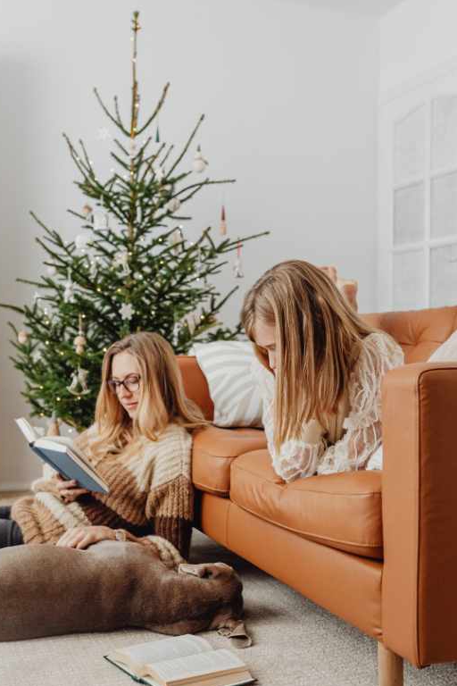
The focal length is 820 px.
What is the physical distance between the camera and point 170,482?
235cm

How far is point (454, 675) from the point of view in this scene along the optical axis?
1.75m

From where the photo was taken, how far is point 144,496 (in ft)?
7.65

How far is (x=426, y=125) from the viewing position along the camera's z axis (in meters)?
4.40

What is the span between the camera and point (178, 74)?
4.41 m

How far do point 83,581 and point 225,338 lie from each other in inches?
82.2

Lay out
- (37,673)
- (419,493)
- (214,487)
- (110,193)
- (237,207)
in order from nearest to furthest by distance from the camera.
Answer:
(419,493), (37,673), (214,487), (110,193), (237,207)

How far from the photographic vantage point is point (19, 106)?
13.5 feet

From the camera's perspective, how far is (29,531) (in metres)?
2.21

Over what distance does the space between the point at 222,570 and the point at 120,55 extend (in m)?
3.11

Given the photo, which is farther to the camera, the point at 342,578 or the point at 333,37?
the point at 333,37

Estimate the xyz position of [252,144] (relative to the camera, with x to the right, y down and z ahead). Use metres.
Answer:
(0.13, -1.10, 4.58)

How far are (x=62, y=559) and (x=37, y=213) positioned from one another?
8.48 ft

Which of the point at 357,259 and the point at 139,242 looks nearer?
the point at 139,242

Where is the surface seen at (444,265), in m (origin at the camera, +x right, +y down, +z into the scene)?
(1.11, -0.40, 4.25)

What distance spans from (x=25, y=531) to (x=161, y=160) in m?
2.60

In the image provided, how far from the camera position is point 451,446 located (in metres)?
1.46

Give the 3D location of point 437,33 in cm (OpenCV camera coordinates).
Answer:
(108, -160, 431)

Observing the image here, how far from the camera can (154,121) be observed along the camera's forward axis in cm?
435

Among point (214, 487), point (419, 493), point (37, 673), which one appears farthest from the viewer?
point (214, 487)

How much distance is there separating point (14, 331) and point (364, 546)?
2.78 metres

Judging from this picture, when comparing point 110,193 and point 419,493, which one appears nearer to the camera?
point 419,493

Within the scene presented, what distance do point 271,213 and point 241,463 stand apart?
2608 mm
